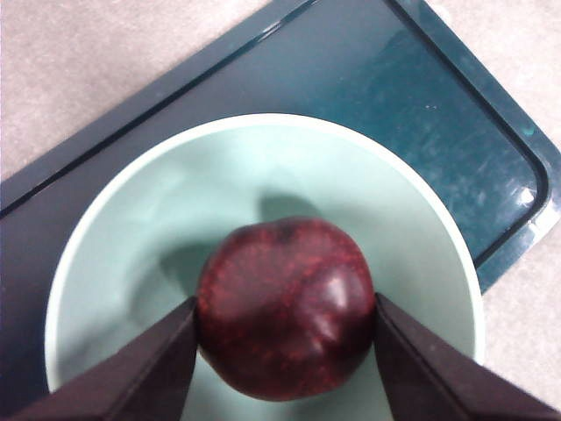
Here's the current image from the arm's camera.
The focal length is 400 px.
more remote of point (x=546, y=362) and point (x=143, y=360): point (x=546, y=362)
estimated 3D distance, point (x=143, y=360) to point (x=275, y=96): 5.3 inches
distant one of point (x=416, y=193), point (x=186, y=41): point (x=186, y=41)
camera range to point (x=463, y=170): 7.3 inches
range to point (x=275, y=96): 7.3 inches
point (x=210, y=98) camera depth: 7.2 inches
